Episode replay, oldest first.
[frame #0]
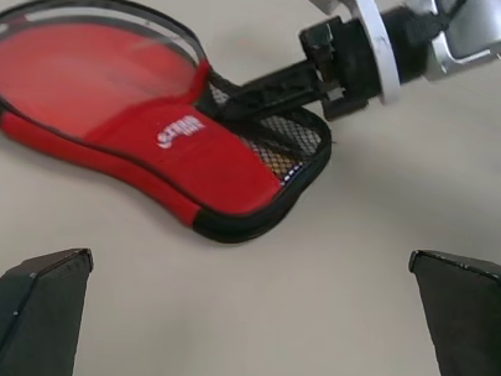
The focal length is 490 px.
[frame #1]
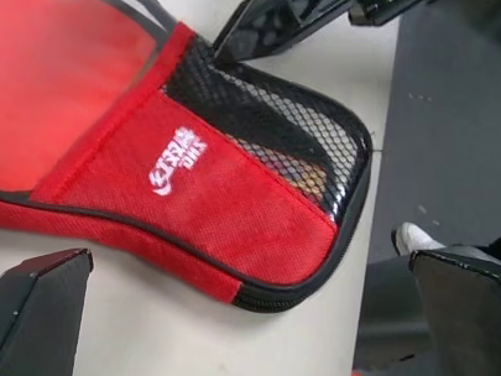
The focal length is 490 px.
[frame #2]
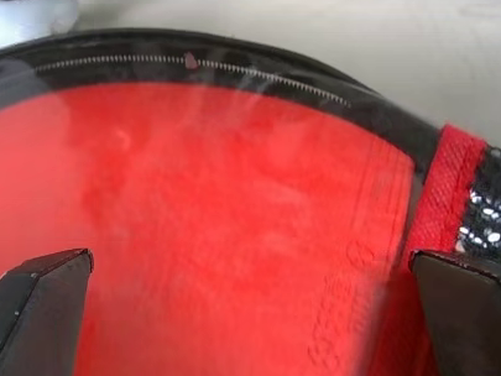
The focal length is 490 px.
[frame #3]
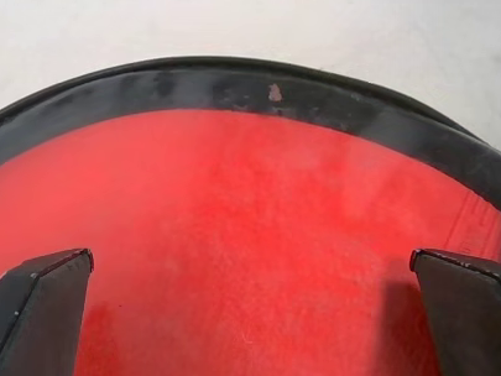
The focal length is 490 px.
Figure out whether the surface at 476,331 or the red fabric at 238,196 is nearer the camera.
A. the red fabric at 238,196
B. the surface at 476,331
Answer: B. the surface at 476,331
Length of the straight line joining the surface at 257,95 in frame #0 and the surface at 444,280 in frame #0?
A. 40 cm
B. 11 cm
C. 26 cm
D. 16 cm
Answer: C. 26 cm
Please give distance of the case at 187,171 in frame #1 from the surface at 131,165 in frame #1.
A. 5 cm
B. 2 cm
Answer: B. 2 cm
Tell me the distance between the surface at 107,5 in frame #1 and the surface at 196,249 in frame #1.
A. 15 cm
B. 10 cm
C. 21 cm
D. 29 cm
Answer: A. 15 cm
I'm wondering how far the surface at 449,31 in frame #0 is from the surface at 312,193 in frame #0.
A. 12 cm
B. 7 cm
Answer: A. 12 cm
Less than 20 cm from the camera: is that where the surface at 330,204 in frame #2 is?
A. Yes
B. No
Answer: A. Yes
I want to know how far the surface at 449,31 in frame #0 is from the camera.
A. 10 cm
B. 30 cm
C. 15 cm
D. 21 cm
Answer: B. 30 cm
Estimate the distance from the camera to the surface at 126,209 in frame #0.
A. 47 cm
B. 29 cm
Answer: B. 29 cm
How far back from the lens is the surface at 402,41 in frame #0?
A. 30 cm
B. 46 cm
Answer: A. 30 cm
